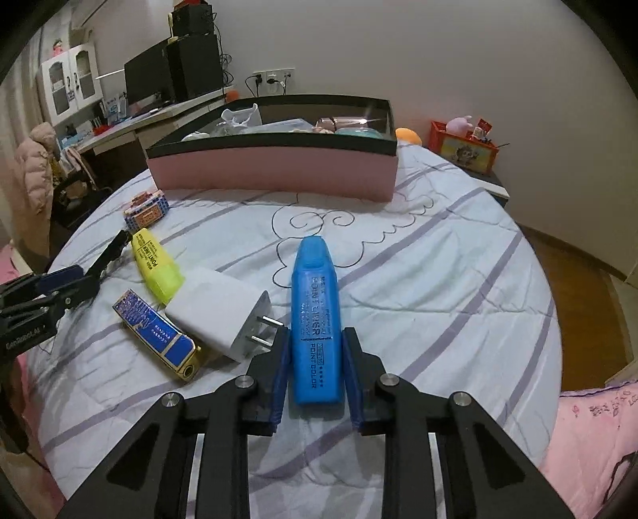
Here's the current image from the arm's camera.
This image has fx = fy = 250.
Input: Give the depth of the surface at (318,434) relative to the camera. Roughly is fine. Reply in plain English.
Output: From the lens, the surface at (318,434) is about 0.09 meters away.
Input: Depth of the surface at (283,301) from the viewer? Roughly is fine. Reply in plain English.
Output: From the viewpoint of this photo, the surface at (283,301) is 0.14 meters away.
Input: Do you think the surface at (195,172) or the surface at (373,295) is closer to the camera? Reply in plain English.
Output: Looking at the surface at (195,172) and the surface at (373,295), the camera sits closer to the surface at (373,295).
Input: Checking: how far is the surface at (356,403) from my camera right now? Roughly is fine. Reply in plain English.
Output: The surface at (356,403) appears at a camera distance of 0.07 meters.
